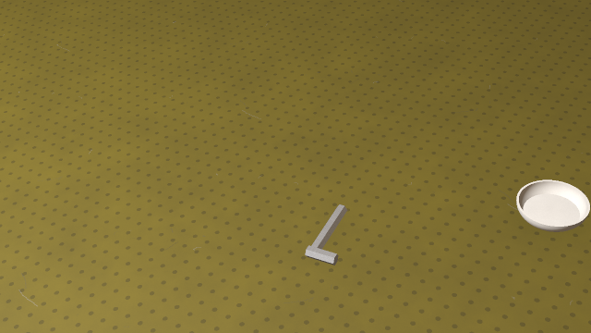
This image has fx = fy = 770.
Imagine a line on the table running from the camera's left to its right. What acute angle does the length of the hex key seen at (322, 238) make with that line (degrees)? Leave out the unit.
63

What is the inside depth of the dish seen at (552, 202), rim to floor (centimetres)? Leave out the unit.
1.0

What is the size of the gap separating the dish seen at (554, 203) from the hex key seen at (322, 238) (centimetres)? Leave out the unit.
13.7

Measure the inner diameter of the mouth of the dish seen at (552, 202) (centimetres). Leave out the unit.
5.3

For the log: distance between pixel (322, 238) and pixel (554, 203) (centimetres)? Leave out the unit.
19.3

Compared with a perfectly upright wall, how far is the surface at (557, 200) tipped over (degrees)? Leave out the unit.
89

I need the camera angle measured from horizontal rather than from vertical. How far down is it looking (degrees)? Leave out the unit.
38

